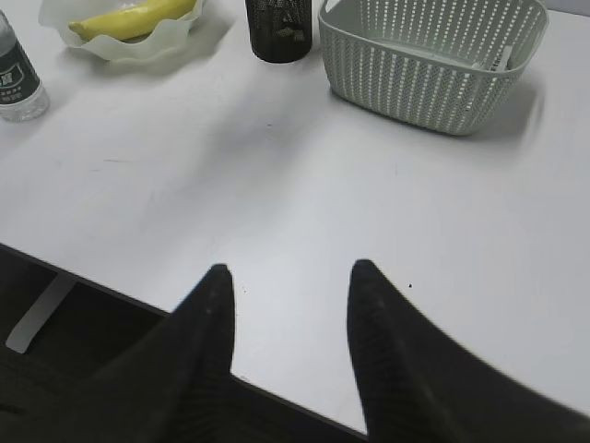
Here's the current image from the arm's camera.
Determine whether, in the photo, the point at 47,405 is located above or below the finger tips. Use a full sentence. The point at 47,405 appears below the finger tips in the photo.
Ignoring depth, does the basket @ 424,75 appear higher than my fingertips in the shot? Yes.
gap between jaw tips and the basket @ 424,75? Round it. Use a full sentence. The Euclidean distance from the gripper fingertips to the basket @ 424,75 is 33 centimeters.
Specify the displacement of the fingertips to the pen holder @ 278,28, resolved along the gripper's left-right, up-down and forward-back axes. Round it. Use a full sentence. From the current fingertip position, the pen holder @ 278,28 is reached by moving 1 centimeter left, 4 centimeters up and 45 centimeters forward.
